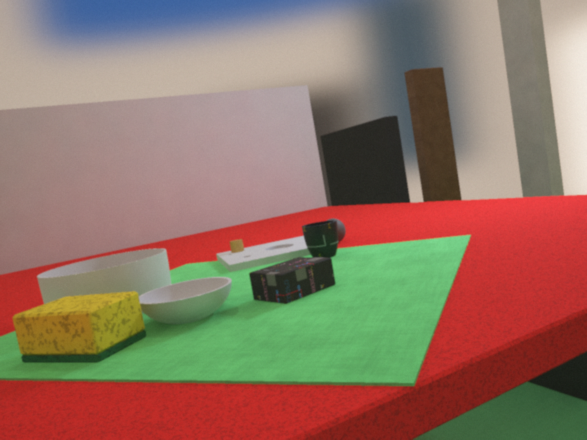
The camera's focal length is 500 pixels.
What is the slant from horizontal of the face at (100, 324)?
90 deg
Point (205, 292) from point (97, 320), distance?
0.092 meters
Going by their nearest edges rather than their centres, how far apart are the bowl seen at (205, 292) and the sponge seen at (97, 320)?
0.006 meters
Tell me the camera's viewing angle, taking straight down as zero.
85 deg
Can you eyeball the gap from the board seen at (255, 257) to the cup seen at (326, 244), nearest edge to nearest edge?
0.020 meters
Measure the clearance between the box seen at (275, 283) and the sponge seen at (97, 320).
0.111 meters
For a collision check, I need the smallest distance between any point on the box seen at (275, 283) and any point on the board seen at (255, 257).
0.163 meters
